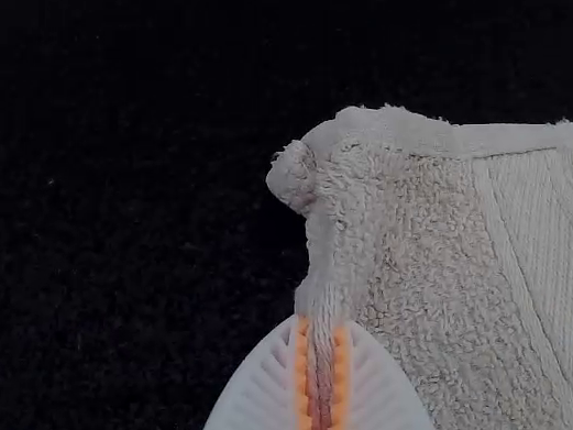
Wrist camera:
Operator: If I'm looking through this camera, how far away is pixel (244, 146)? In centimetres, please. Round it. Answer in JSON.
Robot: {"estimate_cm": 14}
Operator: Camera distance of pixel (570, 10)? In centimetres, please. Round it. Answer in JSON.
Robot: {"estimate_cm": 18}
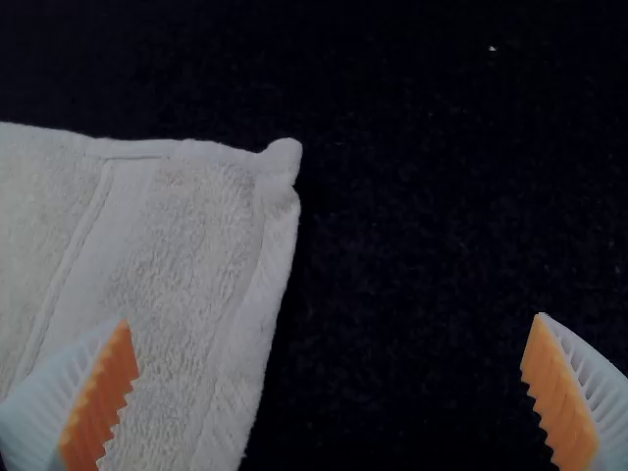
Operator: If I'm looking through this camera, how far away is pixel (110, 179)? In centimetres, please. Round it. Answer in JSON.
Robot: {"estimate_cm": 19}
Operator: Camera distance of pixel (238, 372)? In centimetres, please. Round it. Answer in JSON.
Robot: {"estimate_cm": 15}
